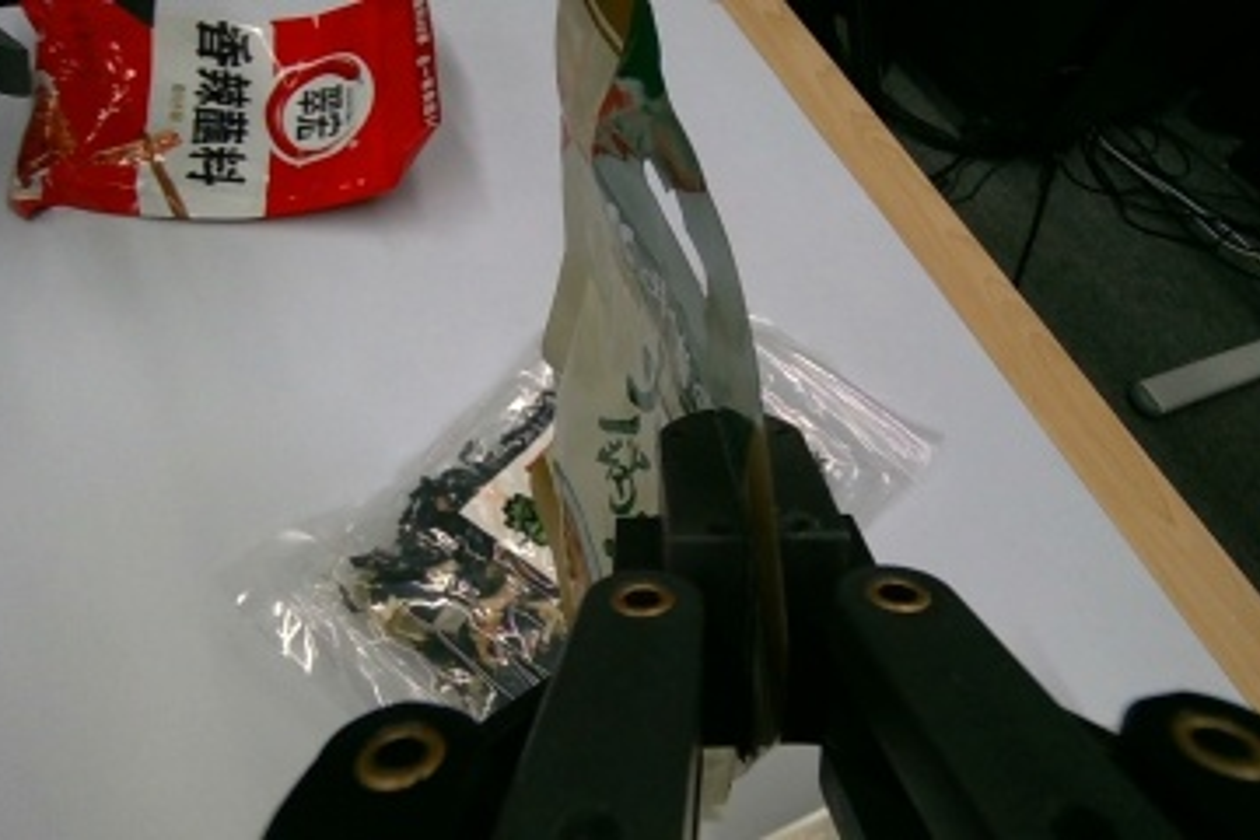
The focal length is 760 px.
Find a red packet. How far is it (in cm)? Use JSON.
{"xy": [215, 117], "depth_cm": 40.9}
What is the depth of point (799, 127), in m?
0.512
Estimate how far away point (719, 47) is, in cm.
53.8
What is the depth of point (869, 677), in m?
0.064
